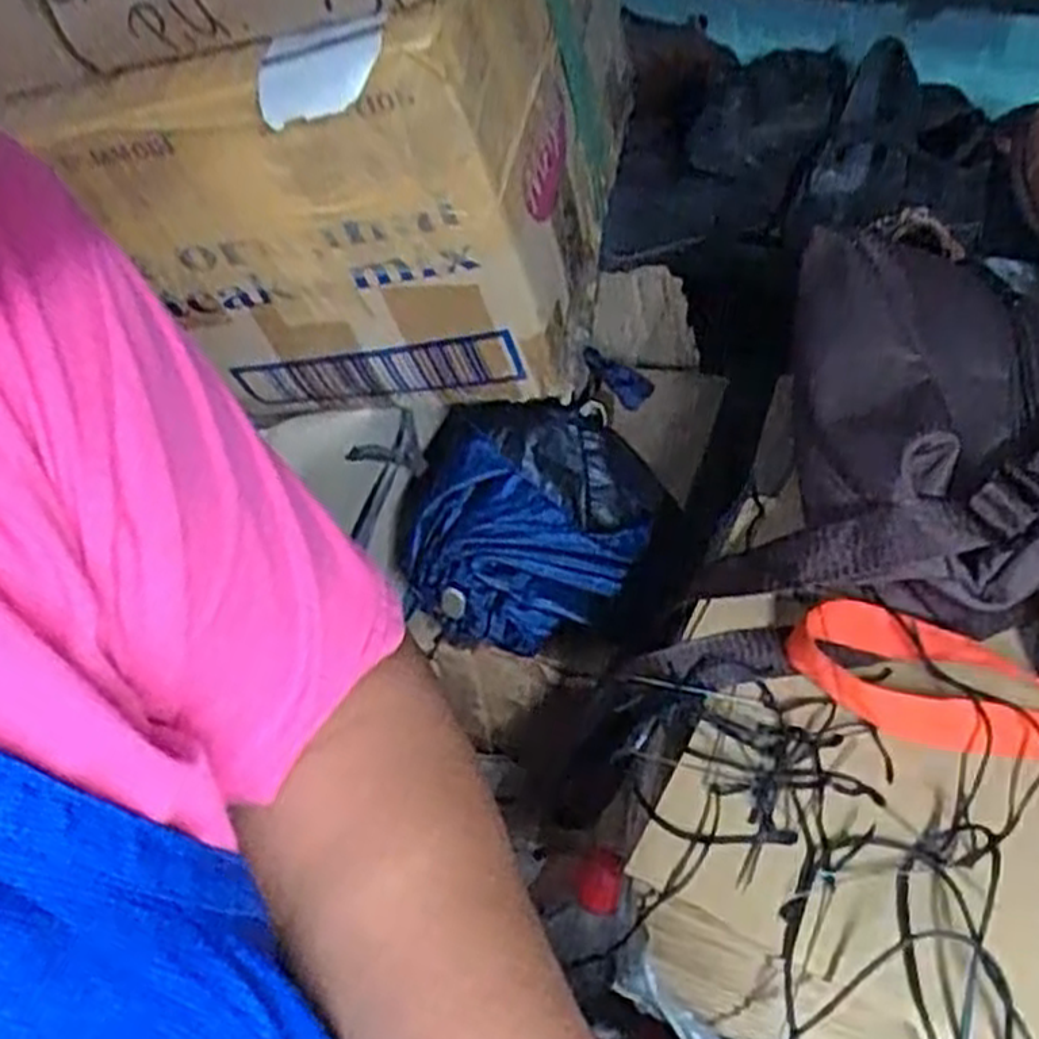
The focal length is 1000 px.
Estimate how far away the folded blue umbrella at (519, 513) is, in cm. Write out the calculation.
Edge pixels: (400, 509), (676, 509)
Real span ≈ 16.5 cm
Apparent span = 676 - 400 = 276 px
Distance = focal length * real span / apparent span = 1000 * 16.5 / 276 = 59.8 cm
